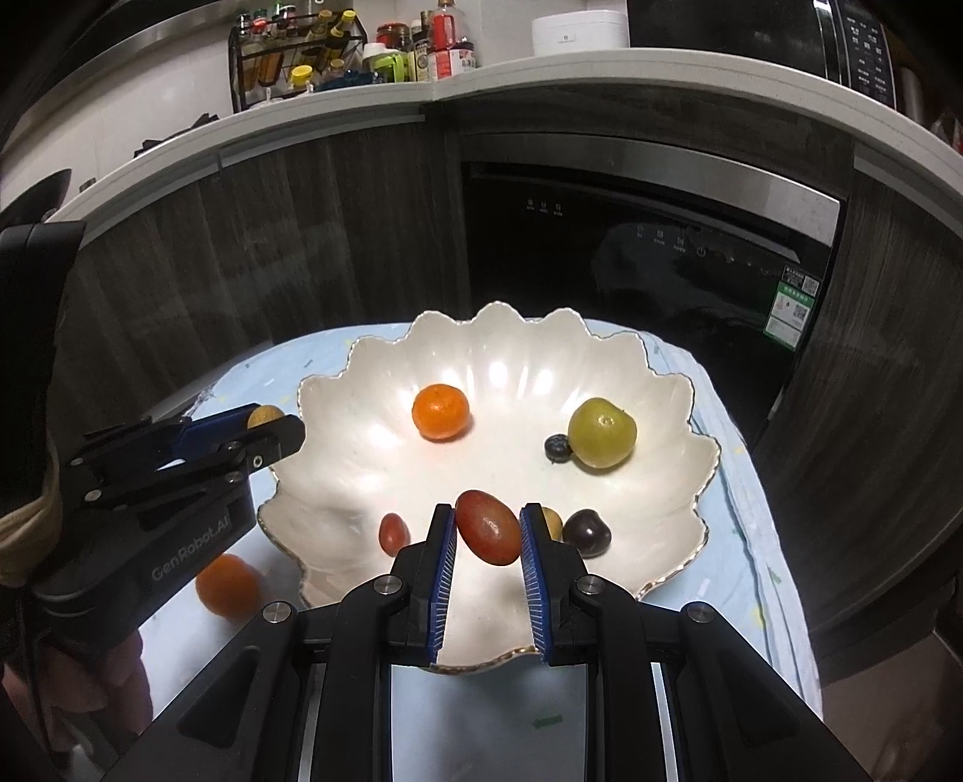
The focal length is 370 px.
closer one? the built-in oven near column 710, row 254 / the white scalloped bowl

the white scalloped bowl

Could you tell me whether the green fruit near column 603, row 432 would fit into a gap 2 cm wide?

no

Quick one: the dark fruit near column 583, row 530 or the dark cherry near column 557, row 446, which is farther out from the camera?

the dark cherry

